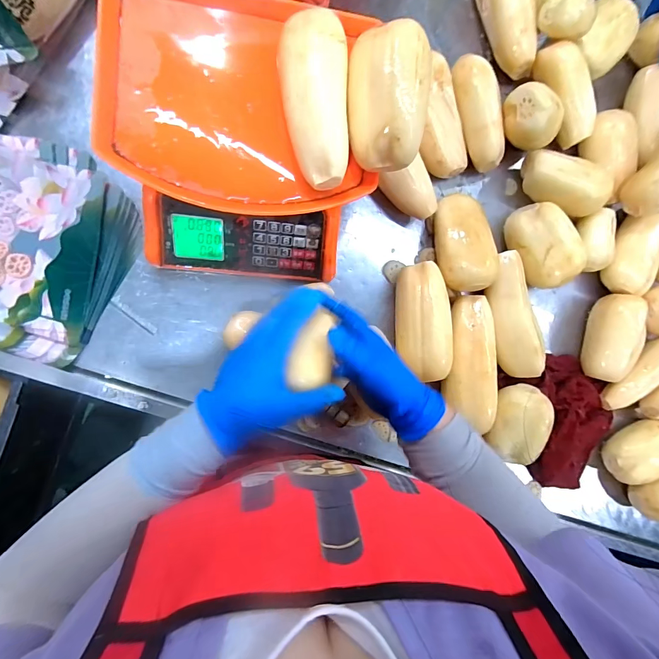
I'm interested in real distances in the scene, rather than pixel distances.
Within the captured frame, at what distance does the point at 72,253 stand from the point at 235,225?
0.21 metres

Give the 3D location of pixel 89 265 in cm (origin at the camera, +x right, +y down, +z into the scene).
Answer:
(-29.9, -8.0, 45.0)

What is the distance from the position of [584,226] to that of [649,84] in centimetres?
25.3

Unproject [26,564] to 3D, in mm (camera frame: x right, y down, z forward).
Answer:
(-223, 173, 267)

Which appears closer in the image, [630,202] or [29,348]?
[29,348]

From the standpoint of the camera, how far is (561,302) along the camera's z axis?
585 millimetres

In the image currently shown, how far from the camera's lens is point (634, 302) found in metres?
0.53

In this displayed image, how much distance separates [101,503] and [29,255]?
0.32m

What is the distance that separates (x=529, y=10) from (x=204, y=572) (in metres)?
0.72

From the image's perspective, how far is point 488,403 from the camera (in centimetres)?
50.3

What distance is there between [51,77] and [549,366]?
0.80m

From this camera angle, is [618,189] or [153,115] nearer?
[153,115]

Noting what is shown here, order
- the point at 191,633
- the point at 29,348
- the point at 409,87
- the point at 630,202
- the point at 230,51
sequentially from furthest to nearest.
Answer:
the point at 630,202, the point at 29,348, the point at 230,51, the point at 409,87, the point at 191,633

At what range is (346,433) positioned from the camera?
0.53 m

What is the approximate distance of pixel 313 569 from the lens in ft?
0.66

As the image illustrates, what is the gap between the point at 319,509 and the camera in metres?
0.24

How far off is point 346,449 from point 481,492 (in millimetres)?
221

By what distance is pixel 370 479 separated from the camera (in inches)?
10.67

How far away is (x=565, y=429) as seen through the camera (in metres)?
0.55

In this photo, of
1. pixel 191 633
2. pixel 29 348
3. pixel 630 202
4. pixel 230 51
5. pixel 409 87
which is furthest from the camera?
pixel 630 202

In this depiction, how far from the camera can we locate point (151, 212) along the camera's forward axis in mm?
407

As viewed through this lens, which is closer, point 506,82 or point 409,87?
point 409,87

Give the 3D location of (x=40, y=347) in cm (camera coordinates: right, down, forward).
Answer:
(-36.3, 2.3, 45.5)
